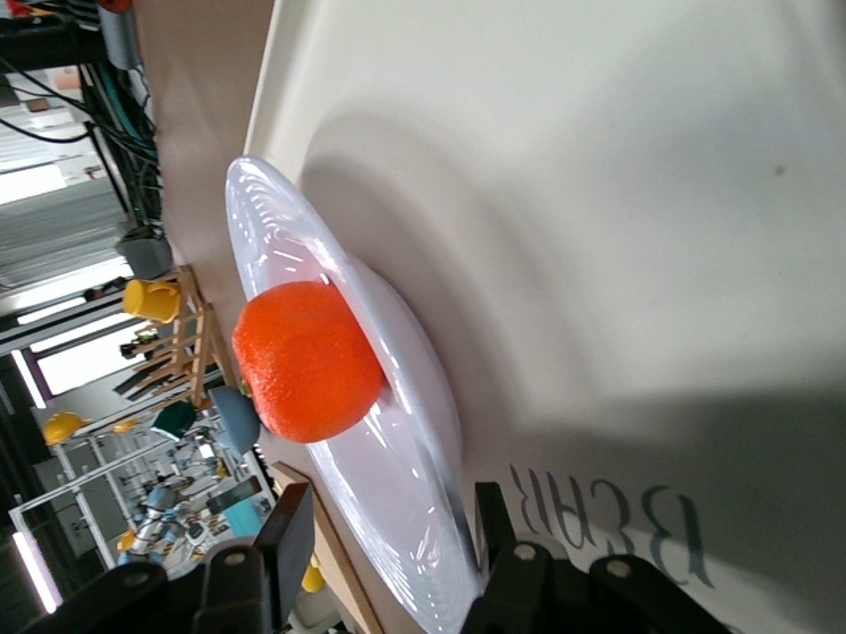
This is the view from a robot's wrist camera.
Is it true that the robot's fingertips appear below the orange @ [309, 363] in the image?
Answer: Yes.
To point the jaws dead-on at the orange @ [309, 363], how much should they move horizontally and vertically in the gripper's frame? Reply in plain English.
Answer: The in-plane displacement from the gripper axis to the orange @ [309, 363] amounts to 3.7 cm left and 3.5 cm up.
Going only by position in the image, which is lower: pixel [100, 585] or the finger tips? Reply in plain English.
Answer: Pixel [100, 585] is lower in the image.
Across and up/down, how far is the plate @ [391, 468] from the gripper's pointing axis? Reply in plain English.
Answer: To center the plate @ [391, 468] on the tool axis, the gripper moves 0.6 cm left and 3.2 cm down.
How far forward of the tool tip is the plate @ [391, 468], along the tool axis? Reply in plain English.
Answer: 10.6 cm from the fingertips.
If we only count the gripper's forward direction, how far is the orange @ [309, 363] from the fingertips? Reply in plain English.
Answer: Approximately 5.4 cm.
